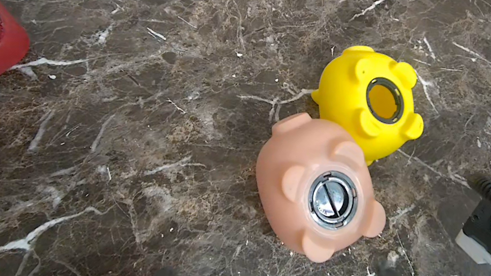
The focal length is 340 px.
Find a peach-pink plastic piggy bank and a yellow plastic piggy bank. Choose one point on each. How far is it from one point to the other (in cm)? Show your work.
Peach-pink plastic piggy bank: pixel (319, 190), depth ≈ 28.4 cm
Yellow plastic piggy bank: pixel (368, 100), depth ≈ 34.2 cm
Gap across the image ≈ 8.9 cm
Depth gap = 34.2 − 28.4 = 5.8 cm
Total distance = √(gap across the image² + depth gap²) = √(8.9² + 5.8²) = 10.6 cm
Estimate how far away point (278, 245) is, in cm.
34.6
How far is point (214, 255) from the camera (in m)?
0.326
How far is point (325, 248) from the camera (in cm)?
27.3
